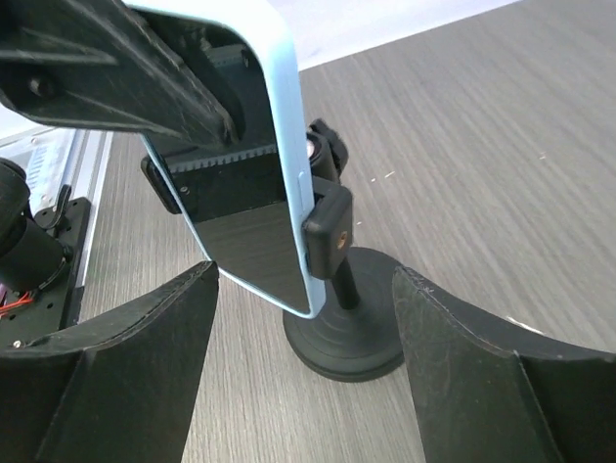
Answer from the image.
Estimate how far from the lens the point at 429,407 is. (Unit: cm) 10.5 centimetres
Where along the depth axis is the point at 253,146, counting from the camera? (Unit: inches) 4.8 inches
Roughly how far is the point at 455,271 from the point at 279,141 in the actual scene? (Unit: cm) 25.0 centimetres
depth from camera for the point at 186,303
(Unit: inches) 4.6 inches
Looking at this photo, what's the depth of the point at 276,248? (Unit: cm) 16.1 centimetres
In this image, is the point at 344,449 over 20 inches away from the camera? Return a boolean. False
